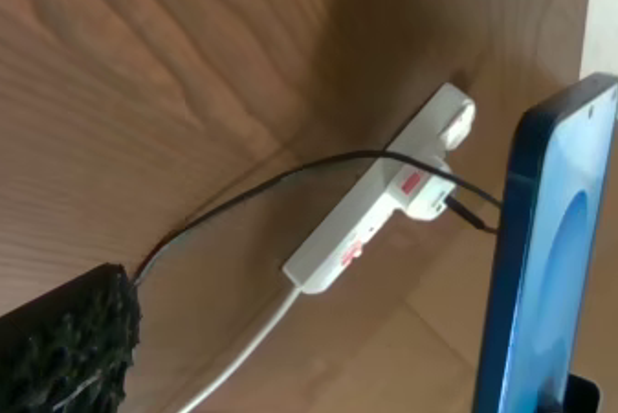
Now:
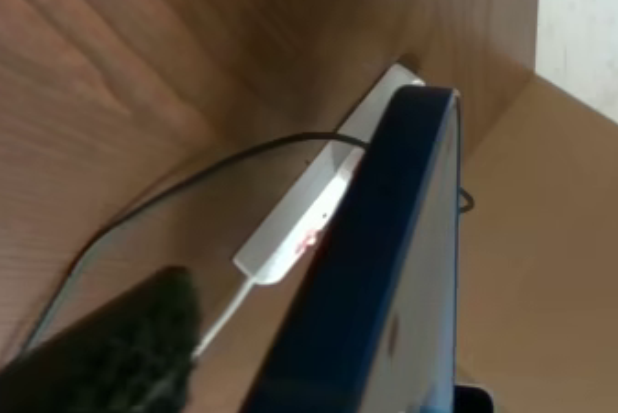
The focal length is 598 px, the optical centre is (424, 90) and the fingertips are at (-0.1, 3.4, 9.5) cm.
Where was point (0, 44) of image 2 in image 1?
[100, 62]
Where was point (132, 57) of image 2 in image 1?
[211, 75]
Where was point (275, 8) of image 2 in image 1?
[342, 30]
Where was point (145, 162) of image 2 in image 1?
[213, 173]
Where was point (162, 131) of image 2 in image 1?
[230, 144]
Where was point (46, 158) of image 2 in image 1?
[128, 167]
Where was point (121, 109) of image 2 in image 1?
[197, 122]
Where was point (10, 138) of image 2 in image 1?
[99, 147]
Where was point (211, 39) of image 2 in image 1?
[282, 58]
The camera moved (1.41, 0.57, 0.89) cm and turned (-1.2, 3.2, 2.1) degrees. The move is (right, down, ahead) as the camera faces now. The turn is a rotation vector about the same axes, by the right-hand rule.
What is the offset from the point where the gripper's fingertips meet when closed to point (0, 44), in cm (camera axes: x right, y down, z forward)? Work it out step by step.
Same point in image 1: (100, 62)
Lens distortion: small
Corrected for the turn = (100, 62) rotated by (1.2, -3.2, -2.1) degrees = (54, 61)
Parallax in x = 54 - 0 = 54 px
Pixels from centre = 54 - 424 = -370 px
Depth = (focal length · move right - pixels from centre · move ahead) / parallax = (598 · 1.41 - (-370) · 0.89) / 54 = (843.18 - (-329.3)) / 54 = 1172.48 / 54 = 21.7 cm
Right of the camera ≈ -15.6 cm
Down from the camera ≈ -1.7 cm
Offset = (right, down, depth) - fingertips = (-15.6, -1.7, 21.7) - (-0.1, 3.4, 9.5) = (-15.5, -5.1, 12.2) cm
If I closed now, would that point be between the fingertips? no
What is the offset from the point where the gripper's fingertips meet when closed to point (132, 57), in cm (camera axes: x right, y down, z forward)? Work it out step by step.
Same point in image 1: (211, 75)
Lens distortion: small
Corrected for the turn = (211, 75) rotated by (1.2, -3.2, -2.1) degrees = (172, 71)
Parallax in x = 172 - 132 = 40 px
Pixels from centre = 172 - 424 = -252 px
Depth = (focal length · move right - pixels from centre · move ahead) / parallax = (598 · 1.41 - (-252) · 0.89) / 40 = (843.18 - (-224.28)) / 40 = 1067.46 / 40 = 26.7 cm
Right of the camera = (x - centre x) · depth / focal length = (132 - 424) · 26.7 / 598 = -13.0 cm
Down from the camera = (y - centre y) · depth / focal length = (57 - 90) · 26.7 / 598 = -1.5 cm
Offset = (right, down, depth) - fingertips = (-13.0, -1.5, 26.7) - (-0.1, 3.4, 9.5) = (-12.9, -4.9, 17.2) cm
If I closed now, would that point be between the fingertips? no
